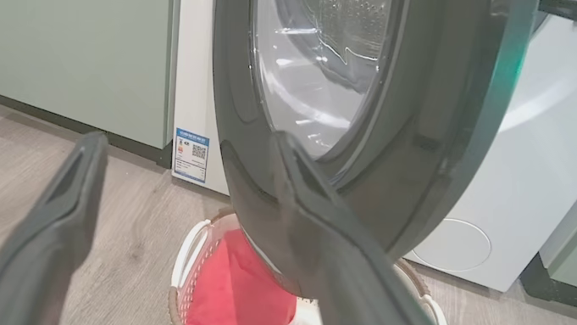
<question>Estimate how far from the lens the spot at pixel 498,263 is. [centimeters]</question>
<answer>Maybe 74.0 centimeters.</answer>
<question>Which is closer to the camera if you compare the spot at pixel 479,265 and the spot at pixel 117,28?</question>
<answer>Pretty sure it's the spot at pixel 117,28.</answer>
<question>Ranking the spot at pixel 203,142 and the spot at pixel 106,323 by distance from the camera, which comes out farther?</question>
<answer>My answer is the spot at pixel 203,142.</answer>
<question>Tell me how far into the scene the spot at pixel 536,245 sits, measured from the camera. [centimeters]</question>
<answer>70.1 centimeters.</answer>
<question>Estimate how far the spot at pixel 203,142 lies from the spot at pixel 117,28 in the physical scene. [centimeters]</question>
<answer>25.4 centimeters</answer>
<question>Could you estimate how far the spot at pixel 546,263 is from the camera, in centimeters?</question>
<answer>74.5 centimeters from the camera.</answer>
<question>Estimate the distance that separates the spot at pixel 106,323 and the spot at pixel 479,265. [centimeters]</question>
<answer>roughly 57.8 centimeters</answer>
